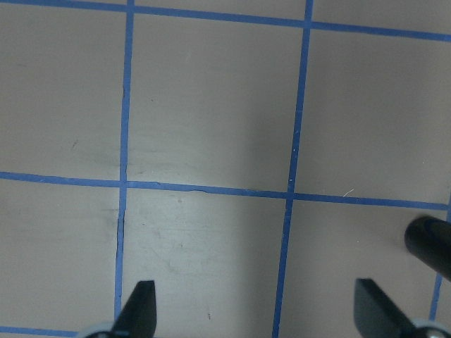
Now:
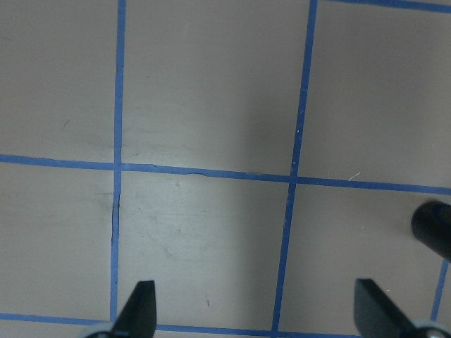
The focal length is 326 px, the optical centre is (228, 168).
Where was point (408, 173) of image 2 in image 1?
[400, 189]
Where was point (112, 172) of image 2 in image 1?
[117, 189]
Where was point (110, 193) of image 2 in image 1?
[116, 210]
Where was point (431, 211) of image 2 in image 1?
[423, 226]
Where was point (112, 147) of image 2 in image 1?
[118, 165]
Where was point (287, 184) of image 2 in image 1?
[284, 200]
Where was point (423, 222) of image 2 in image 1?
[416, 236]
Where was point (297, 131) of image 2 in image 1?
[293, 150]
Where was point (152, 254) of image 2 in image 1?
[155, 268]
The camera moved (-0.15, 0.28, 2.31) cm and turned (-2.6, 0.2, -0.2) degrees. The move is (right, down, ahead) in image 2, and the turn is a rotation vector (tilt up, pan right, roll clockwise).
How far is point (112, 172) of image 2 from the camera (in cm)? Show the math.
In image 1: (117, 189)
Lens distortion: small
Without the rotation = (117, 189) rotated by (2.6, -0.2, 0.2) degrees = (116, 174)
Parallax in x = 116 - 112 = 4 px, too small to triangulate
Depth by eye ~ 44.4 cm
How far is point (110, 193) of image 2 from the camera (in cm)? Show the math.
In image 1: (116, 210)
Lens distortion: small
Without the rotation = (116, 210) rotated by (2.6, -0.2, 0.2) degrees = (115, 195)
Parallax in x = 115 - 110 = 5 px, too small to triangulate
Depth by eye ~ 45.0 cm
